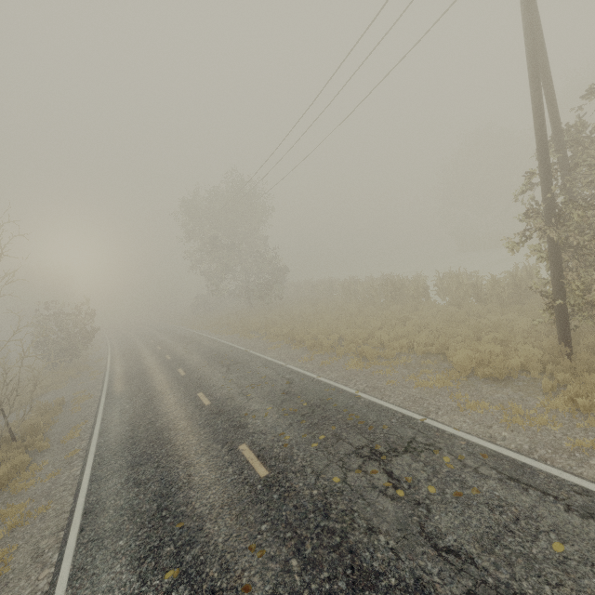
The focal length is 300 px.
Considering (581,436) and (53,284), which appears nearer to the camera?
(581,436)

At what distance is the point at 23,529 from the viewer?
6.85 m

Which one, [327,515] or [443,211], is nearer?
[327,515]

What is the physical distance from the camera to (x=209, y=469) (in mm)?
6867

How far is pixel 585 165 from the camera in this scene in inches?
335

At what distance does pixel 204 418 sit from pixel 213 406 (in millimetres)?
742

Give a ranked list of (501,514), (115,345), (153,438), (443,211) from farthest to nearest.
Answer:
(443,211)
(115,345)
(153,438)
(501,514)

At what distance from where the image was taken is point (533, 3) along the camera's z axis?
25.4 feet

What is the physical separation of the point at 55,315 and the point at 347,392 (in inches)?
1065

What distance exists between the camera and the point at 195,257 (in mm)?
33375

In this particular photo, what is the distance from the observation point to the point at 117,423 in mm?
11062

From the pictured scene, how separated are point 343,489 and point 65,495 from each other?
24.2ft

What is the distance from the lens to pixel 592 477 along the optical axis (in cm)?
470

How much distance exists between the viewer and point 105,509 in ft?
21.4

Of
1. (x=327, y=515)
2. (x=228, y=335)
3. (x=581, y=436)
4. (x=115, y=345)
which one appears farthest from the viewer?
(x=115, y=345)

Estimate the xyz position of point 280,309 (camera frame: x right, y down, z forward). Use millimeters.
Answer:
(-1661, 1122, 28734)

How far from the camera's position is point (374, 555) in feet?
13.5

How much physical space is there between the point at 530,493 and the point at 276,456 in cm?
464

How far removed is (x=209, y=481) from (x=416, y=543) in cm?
432

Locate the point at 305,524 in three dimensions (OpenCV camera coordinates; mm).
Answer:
(128, 3692, 4832)

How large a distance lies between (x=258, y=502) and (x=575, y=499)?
496 centimetres

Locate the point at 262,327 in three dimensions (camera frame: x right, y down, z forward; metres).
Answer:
(-2.61, 2.27, 22.31)

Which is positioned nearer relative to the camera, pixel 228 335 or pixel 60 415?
pixel 60 415
